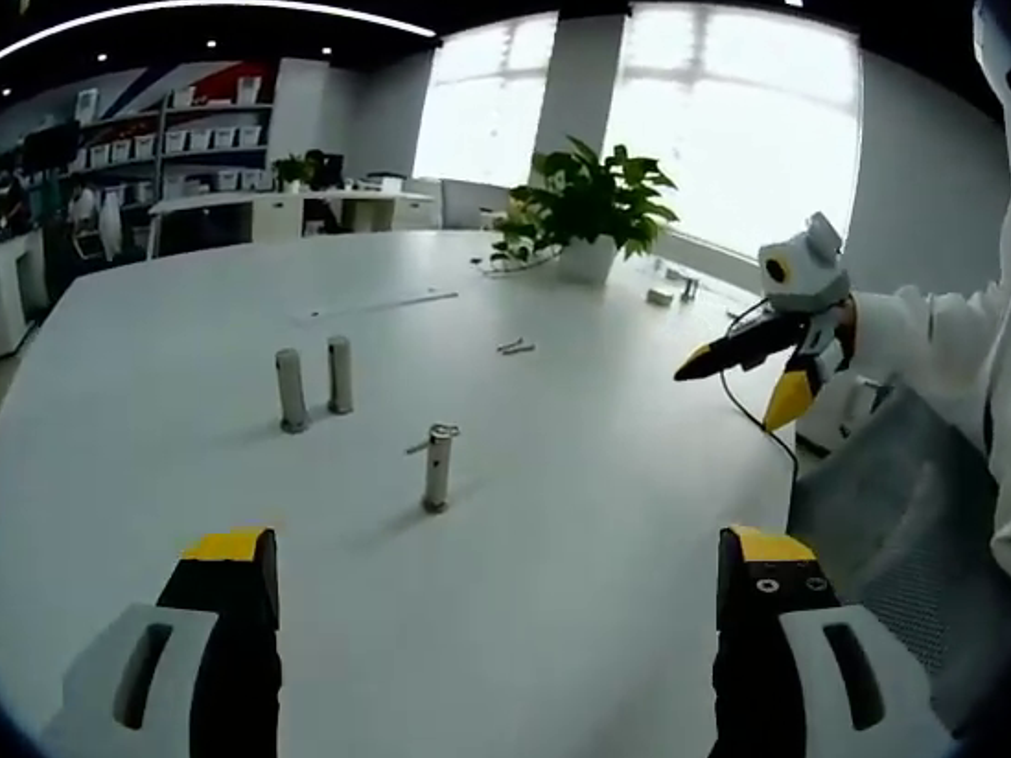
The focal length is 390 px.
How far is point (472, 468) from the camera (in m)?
0.287
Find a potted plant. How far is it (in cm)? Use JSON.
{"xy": [595, 208], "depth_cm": 83.1}
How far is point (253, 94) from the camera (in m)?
3.326
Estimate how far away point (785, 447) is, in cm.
36.8
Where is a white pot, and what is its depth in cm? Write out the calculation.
Position in the image: (586, 264)
Endpoints: (563, 252), (612, 263)
Apparent size = sqrt((612 - 563)^2 + (263 - 252)^2) = 50 px
Actual size ≈ 12.3 cm
Distance = focal length * actual size / apparent size = 390 * 12.3 / 50 = 95.9 cm
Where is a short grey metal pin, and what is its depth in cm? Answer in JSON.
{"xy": [295, 420], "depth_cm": 28.0}
